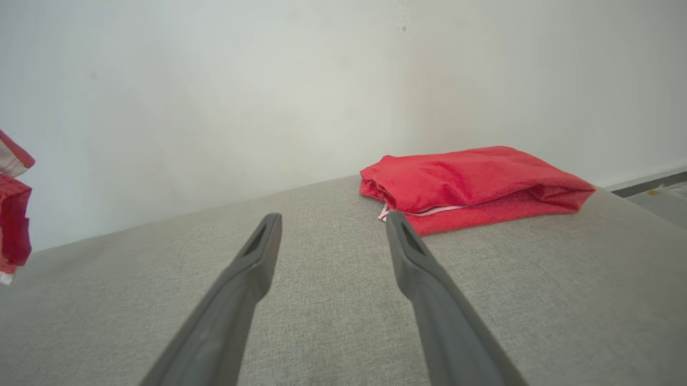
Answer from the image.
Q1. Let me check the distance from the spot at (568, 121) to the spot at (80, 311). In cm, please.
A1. The distance is about 89.3 cm.

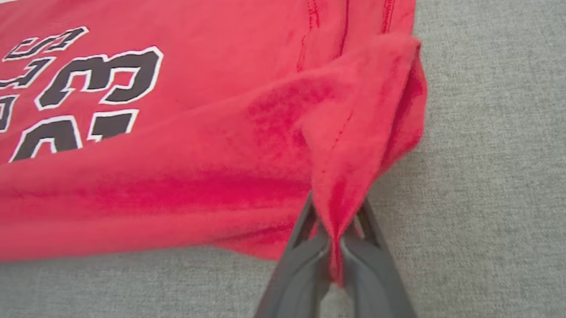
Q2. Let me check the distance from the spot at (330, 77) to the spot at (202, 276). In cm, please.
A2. The distance is about 9.4 cm.

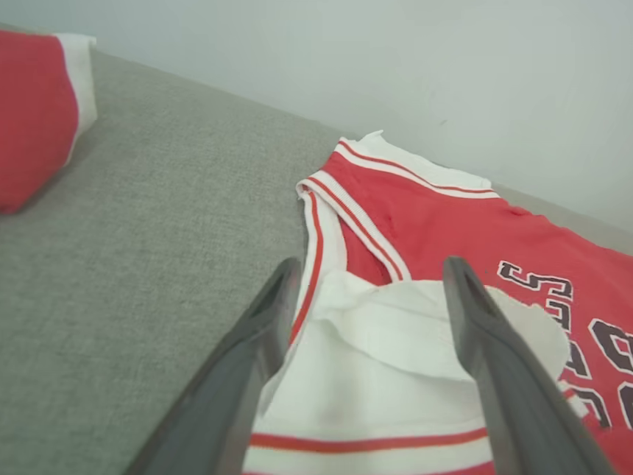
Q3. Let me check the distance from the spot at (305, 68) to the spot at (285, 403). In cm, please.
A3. The distance is about 42.5 cm.

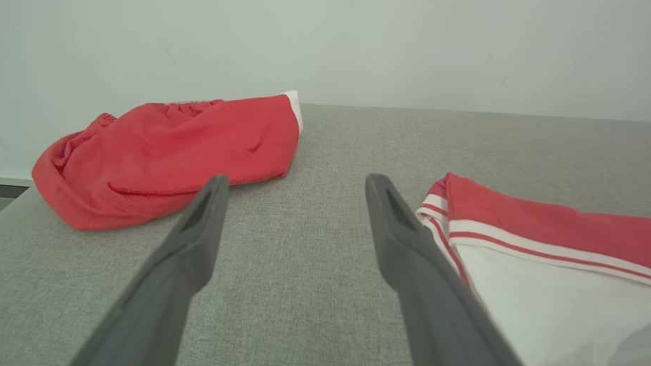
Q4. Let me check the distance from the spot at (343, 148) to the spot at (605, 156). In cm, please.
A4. The distance is about 25.4 cm.

